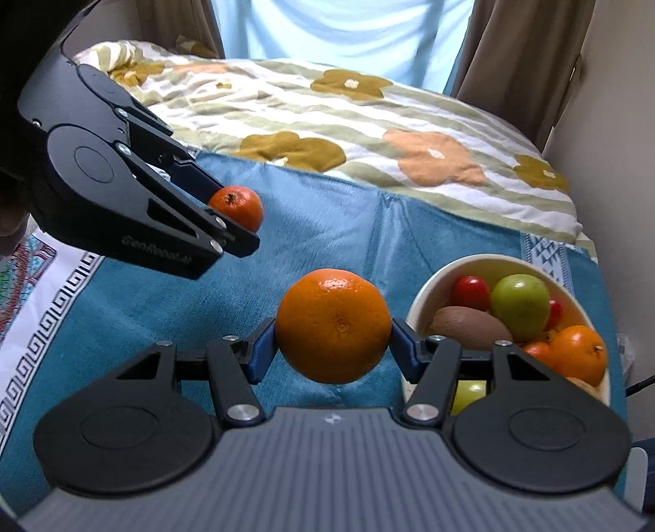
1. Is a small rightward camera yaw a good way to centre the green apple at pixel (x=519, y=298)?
yes
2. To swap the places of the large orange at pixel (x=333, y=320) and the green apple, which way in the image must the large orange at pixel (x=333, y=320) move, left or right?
right
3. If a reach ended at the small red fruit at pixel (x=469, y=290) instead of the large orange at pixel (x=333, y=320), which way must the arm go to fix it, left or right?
left
